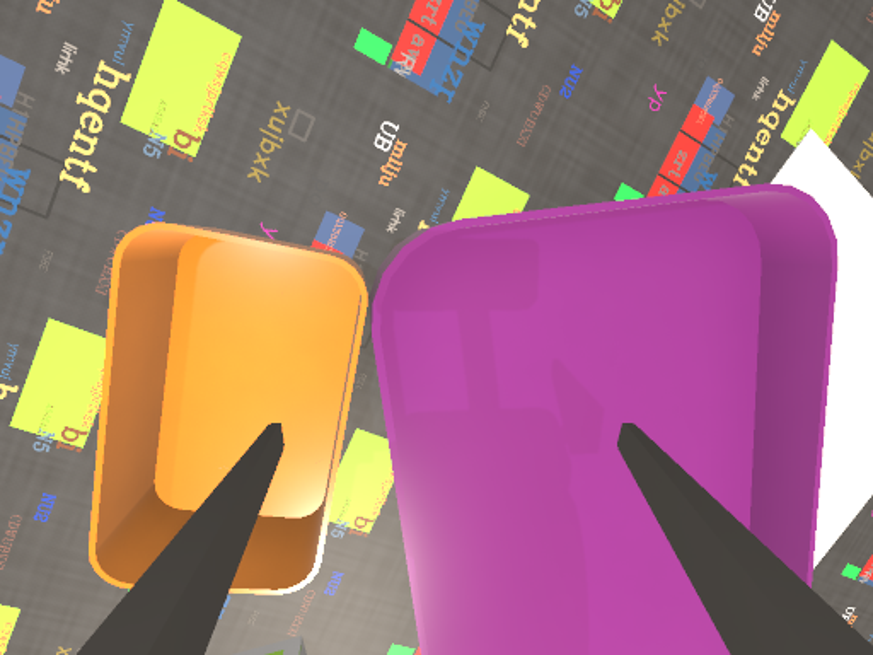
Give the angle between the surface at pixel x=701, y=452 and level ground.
around 0°
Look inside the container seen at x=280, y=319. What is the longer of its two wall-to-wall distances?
around 5.7 in
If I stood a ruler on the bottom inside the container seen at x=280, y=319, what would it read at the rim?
around 2.0 in
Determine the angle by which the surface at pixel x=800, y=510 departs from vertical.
around 0°
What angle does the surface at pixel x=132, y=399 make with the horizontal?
around 90°
